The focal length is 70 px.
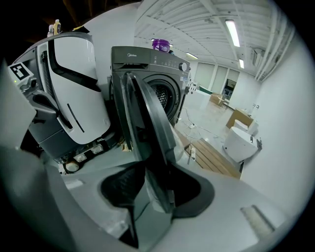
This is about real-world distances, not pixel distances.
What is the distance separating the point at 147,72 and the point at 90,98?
41.5 cm

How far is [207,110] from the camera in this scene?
2.685 metres

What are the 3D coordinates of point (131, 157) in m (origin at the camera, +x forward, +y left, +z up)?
(0.680, 0.258, -0.312)

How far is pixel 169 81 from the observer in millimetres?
492

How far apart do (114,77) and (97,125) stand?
412mm

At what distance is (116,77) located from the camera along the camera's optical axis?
31.9 centimetres

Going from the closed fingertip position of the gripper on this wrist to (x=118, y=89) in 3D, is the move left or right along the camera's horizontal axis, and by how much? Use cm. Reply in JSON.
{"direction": "left", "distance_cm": 20.7}

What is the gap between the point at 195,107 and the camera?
270.5 cm

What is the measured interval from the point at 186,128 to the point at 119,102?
1.478m

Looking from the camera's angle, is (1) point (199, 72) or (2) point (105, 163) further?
(1) point (199, 72)

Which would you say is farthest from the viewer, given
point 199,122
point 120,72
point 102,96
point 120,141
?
point 199,122

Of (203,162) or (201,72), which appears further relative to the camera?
(201,72)

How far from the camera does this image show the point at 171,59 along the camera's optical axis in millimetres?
388

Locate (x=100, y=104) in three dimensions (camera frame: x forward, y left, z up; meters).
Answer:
(0.487, 0.448, 0.169)

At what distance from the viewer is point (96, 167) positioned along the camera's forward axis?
53.2 centimetres

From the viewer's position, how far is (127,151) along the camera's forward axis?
2.376 ft

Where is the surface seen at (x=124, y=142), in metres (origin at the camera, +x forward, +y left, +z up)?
(0.795, 0.383, -0.192)

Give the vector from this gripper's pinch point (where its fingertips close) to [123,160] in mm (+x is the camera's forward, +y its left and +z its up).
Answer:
(541, 328, -277)

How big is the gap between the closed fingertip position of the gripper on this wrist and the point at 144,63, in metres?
0.463

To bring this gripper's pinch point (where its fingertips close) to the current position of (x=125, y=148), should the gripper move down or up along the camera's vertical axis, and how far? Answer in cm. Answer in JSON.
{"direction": "down", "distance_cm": 18.6}

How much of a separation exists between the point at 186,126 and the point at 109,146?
1.536 m

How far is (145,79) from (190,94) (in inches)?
115.18

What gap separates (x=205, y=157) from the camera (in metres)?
0.875

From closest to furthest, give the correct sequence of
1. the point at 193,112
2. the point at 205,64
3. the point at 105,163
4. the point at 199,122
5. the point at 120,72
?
the point at 120,72 → the point at 105,163 → the point at 199,122 → the point at 193,112 → the point at 205,64

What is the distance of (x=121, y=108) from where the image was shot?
430 mm

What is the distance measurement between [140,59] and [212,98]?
484.9cm

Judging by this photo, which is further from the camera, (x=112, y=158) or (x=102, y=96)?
(x=112, y=158)
